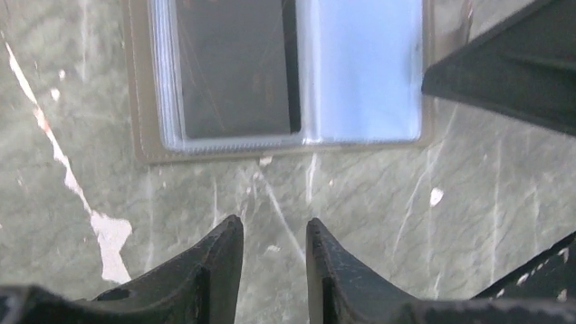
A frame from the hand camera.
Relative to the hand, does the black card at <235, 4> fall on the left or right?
Left.
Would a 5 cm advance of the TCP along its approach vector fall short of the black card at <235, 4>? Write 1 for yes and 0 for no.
1
